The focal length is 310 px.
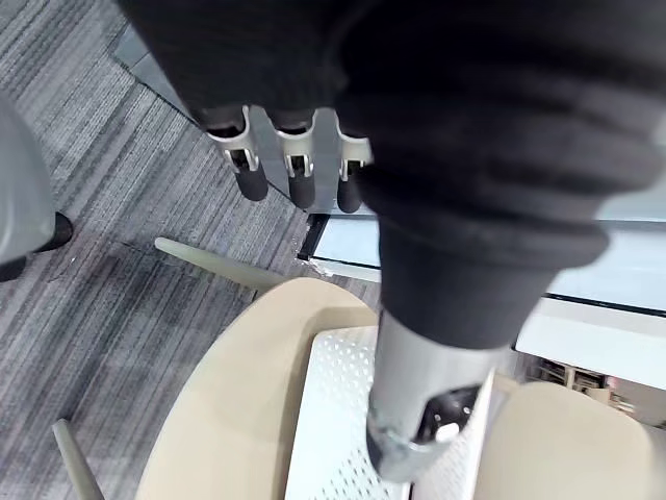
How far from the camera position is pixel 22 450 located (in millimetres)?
512

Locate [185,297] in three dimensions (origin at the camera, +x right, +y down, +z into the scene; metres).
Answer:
(-0.334, 0.080, 0.677)

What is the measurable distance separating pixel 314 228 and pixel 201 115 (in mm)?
804

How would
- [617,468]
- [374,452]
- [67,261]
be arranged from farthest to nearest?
[67,261] > [617,468] > [374,452]

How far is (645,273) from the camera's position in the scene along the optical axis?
0.446 metres

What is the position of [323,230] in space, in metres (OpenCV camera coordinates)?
(-0.049, -0.079, 0.850)

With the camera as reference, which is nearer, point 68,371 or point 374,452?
point 374,452

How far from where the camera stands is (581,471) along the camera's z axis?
436mm

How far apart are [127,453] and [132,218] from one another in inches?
18.45

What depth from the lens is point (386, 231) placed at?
63mm

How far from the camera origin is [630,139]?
0.181ft

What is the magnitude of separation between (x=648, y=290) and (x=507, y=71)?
1.849 ft

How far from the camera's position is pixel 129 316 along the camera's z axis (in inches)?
23.91

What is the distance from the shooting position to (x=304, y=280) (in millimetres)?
367

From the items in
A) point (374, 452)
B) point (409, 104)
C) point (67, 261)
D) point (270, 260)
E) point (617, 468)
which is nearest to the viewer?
point (409, 104)

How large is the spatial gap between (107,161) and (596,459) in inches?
35.42

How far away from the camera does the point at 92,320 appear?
56.6 centimetres

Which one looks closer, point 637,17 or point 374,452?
point 637,17

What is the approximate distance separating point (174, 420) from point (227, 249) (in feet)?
1.645

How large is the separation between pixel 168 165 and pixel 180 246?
18.6 centimetres

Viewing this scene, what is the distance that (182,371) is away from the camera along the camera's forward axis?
0.689 metres

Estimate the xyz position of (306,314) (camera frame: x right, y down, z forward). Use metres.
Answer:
(-0.041, 0.064, 0.374)

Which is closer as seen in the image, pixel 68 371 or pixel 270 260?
pixel 68 371
